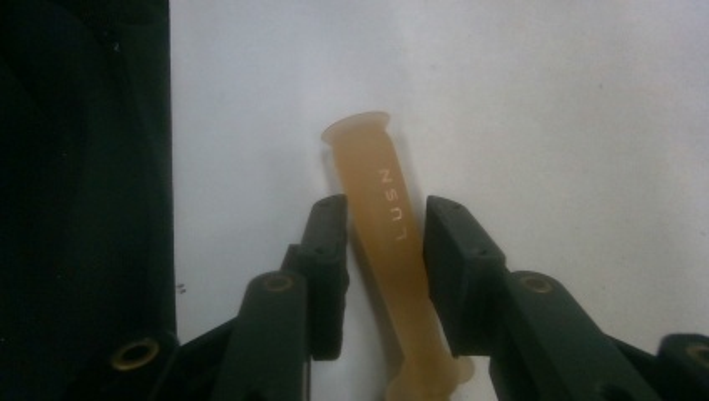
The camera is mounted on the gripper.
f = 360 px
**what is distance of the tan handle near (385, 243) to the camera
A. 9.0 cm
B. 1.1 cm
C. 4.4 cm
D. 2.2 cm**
A

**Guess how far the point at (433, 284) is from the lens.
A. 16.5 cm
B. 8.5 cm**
B

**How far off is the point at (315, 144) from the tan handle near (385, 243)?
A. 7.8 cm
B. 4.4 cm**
B

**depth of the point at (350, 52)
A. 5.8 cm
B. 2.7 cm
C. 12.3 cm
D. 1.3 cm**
C

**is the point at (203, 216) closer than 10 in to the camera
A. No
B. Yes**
B

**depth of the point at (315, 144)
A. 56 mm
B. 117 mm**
B

